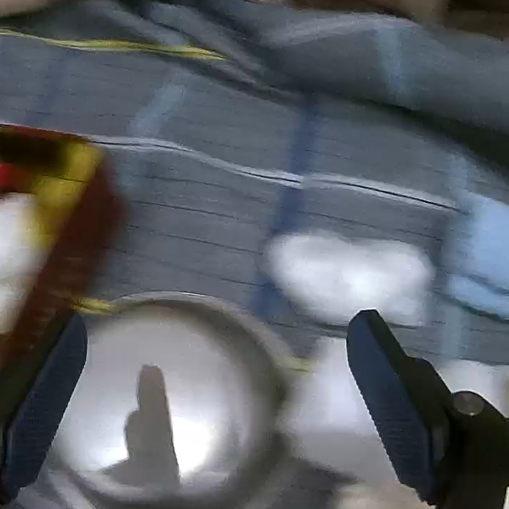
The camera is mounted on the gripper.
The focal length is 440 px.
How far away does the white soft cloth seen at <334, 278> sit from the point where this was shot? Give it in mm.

Depth: 184 millimetres.

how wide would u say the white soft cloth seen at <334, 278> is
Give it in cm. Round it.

Roughly 4 centimetres.

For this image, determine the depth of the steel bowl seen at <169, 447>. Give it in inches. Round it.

The steel bowl seen at <169, 447> sits about 6 inches away.

